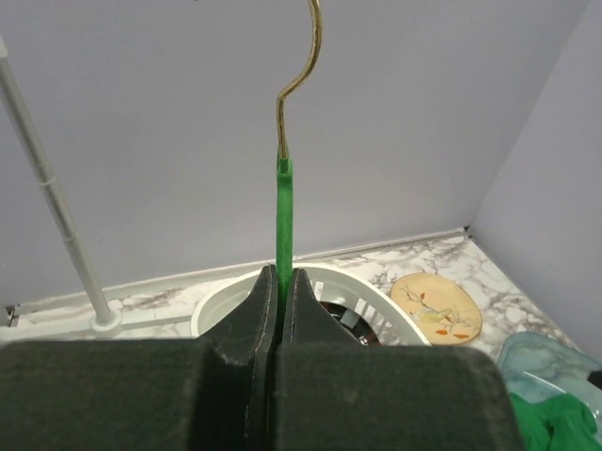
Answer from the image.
For point (181,54) and point (584,349), which is farther from the camera?
[1] point (181,54) [2] point (584,349)
2
Which is at less depth: point (325,256) or point (524,400)?
[1] point (524,400) [2] point (325,256)
1
Camera-wise, point (536,186) or point (433,57), which is closer?
[1] point (536,186) [2] point (433,57)
2
